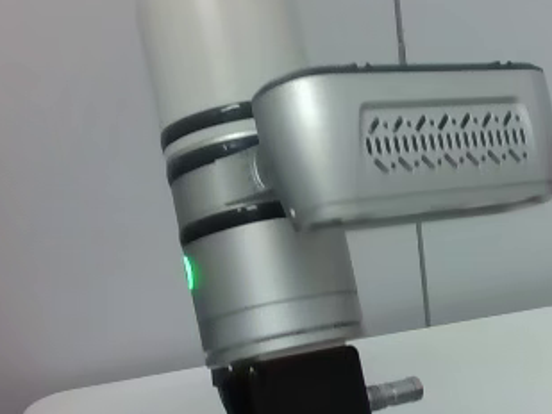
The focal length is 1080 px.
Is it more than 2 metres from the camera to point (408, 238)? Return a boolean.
False
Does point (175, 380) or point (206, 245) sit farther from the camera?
Point (175, 380).
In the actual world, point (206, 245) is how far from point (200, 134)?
Approximately 0.036 metres.
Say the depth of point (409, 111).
Around 0.328 metres.
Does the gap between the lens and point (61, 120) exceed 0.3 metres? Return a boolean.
True
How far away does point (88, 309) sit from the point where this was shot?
It's 0.781 metres away.
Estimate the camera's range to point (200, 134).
It's roughly 0.357 metres from the lens.
